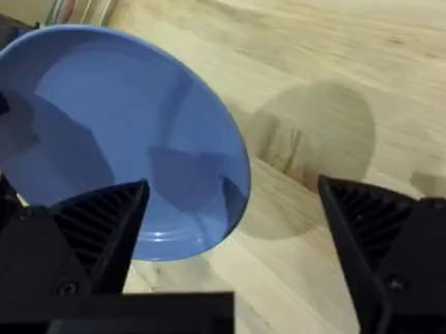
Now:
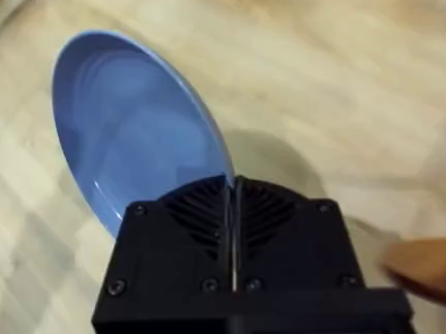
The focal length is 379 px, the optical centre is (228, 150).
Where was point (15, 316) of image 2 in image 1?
hidden
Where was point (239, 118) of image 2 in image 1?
[370, 76]
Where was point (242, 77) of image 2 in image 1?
[364, 19]
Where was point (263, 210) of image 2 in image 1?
on the gripper
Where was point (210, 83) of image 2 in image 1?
[321, 39]
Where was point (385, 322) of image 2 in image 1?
on the gripper
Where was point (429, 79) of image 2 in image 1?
out of view
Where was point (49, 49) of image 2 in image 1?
hidden
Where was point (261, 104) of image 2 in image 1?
[398, 50]
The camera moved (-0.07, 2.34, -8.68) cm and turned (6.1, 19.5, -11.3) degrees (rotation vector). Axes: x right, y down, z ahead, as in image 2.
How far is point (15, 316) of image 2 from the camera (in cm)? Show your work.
Same point in image 1: hidden, so can't triangulate
Depth: about 48.0 cm
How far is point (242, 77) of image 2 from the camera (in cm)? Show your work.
Same point in image 1: (364, 19)
Lens distortion: small
Corrected for the turn = (364, 19) rotated by (-6.1, -19.5, 11.3) degrees = (245, 84)
Shift in y = 84 - 77 = 7 px, too small to triangulate
Depth: about 45.2 cm
